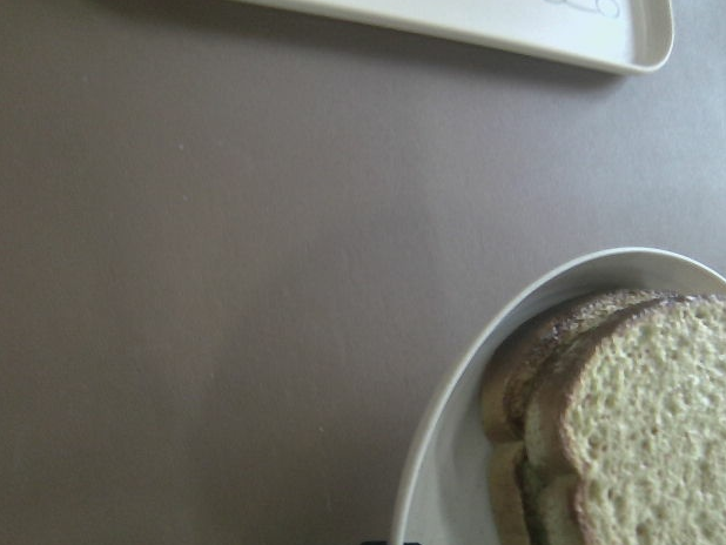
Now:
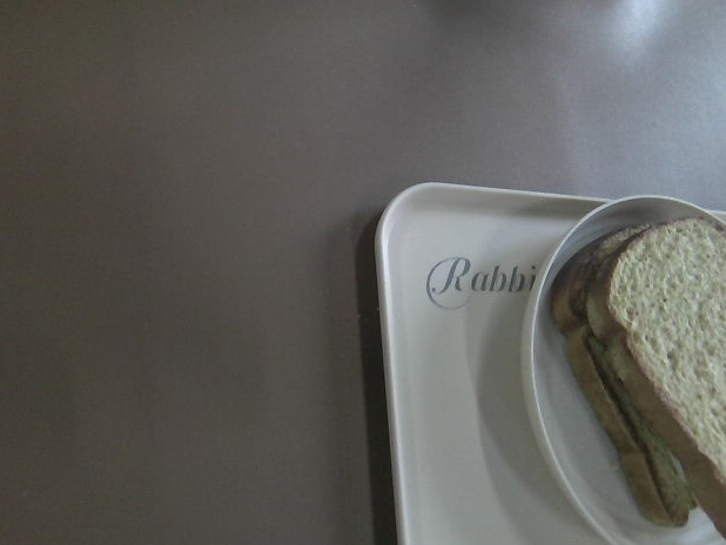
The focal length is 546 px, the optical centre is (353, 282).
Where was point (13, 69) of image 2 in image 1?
out of view
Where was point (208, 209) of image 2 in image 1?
out of view
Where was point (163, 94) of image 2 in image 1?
out of view
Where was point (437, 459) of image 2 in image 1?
out of view
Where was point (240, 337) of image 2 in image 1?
out of view
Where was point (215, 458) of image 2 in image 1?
out of view
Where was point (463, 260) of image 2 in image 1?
out of view
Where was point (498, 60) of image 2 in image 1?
out of view
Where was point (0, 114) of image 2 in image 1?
out of view
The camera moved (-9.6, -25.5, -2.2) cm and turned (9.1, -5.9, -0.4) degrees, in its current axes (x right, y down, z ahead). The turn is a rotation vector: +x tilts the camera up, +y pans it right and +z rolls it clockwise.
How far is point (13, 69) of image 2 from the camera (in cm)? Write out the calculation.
Same point in image 1: out of view, so can't triangulate
Depth by eye ≈ 23.1 cm
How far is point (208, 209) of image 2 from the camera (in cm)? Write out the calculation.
Same point in image 1: out of view, so can't triangulate
Depth by eye ≈ 24.4 cm
